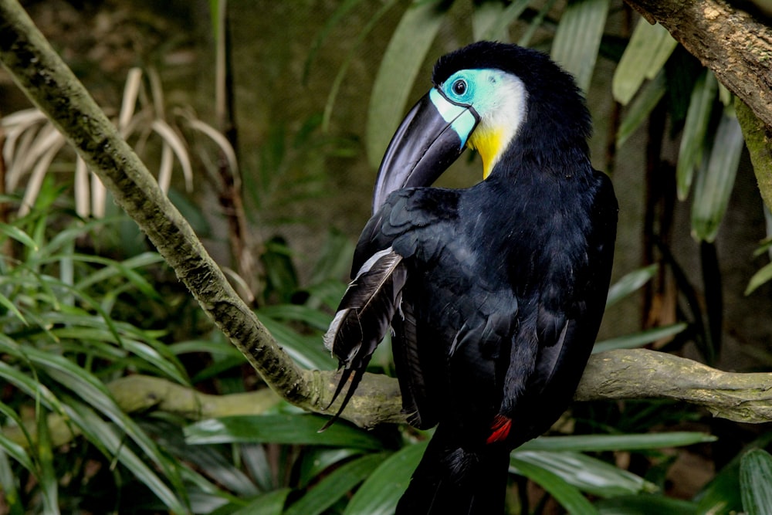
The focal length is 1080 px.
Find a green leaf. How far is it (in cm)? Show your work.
Location: (279, 431)
Edge pixels: (186, 428), (379, 440)
Span in the image = √((379 − 186)² + (440 − 428)²) = 193 px
Physical span ≈ 15.0 cm
Distance from the camera = focal length × physical span / span in the image = 1080 × 15.0 / 193 = 83.9 cm
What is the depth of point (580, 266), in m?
0.697
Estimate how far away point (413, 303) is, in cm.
70.4
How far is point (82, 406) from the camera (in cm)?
83.0
